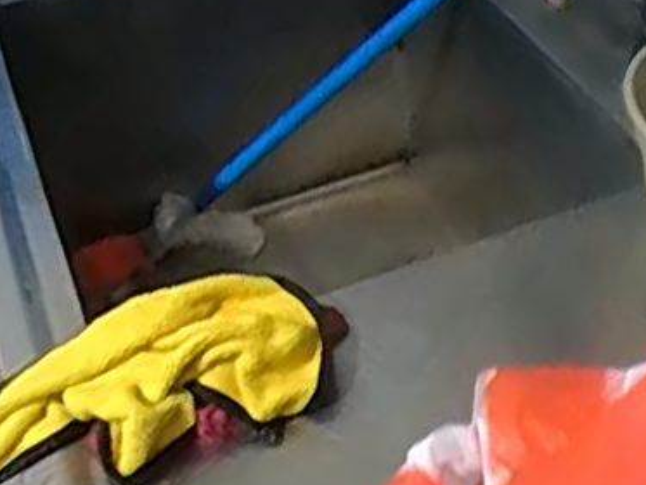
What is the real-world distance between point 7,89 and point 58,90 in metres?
0.10

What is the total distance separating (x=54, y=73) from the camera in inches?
41.95

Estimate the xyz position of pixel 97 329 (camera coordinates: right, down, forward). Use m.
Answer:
(-0.137, 0.053, 0.664)

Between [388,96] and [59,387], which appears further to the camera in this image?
[388,96]

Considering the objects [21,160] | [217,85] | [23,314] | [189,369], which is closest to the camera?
[189,369]

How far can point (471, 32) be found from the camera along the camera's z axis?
1.15m

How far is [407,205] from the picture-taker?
1351 millimetres

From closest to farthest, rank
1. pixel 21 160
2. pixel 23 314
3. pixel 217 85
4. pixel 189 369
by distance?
pixel 189 369 → pixel 23 314 → pixel 21 160 → pixel 217 85

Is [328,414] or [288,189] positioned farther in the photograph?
[288,189]

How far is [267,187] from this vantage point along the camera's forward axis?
4.138 feet

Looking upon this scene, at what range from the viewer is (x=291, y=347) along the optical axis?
0.66 metres

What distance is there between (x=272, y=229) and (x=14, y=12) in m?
0.43

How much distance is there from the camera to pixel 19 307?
0.74 metres

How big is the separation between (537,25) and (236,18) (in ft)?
1.11

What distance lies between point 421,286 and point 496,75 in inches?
21.92

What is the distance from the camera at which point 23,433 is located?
0.65 m

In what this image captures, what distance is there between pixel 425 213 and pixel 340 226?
112mm

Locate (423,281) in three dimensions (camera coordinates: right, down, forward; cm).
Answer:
(6.8, 2.6, 72.4)

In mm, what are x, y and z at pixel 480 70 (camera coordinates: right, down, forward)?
(178, -195, 1207)

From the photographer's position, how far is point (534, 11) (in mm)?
988

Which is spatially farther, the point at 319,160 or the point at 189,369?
the point at 319,160

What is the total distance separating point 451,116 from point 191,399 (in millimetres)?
730

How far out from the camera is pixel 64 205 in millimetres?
1229
